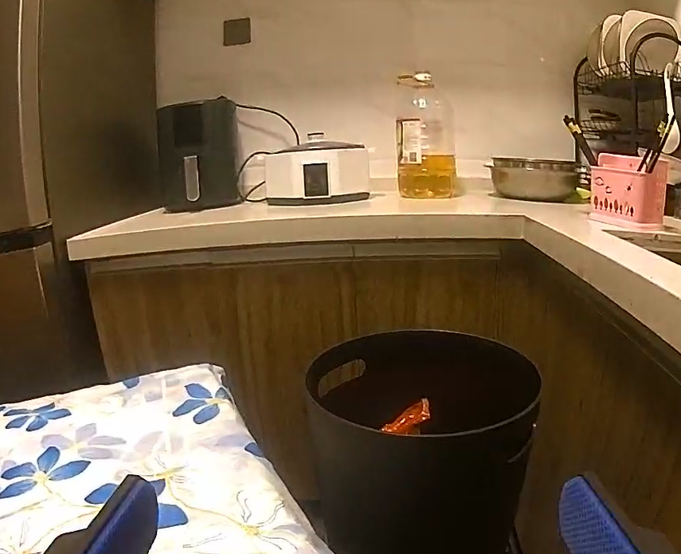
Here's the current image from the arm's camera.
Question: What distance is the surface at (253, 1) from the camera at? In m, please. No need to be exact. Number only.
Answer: 1.4

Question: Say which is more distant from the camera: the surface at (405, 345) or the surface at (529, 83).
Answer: surface at (529, 83)

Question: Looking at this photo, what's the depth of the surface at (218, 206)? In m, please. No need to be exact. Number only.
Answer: 1.3

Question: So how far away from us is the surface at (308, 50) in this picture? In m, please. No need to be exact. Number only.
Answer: 1.4

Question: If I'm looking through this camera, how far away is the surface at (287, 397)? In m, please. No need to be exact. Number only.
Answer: 1.1

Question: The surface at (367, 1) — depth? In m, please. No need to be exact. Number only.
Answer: 1.4

